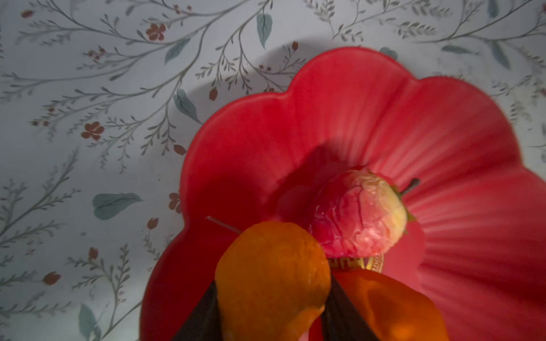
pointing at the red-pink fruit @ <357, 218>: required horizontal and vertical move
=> Right: 0.047m, up: 0.018m.
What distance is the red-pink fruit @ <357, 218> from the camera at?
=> 0.106m.
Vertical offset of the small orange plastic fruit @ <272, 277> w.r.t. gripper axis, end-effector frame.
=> Up: 0.023m.
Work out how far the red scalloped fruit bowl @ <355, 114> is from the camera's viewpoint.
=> 0.136m.
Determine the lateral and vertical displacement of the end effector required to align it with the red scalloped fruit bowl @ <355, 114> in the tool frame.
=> Right: 0.060m, up: 0.060m.
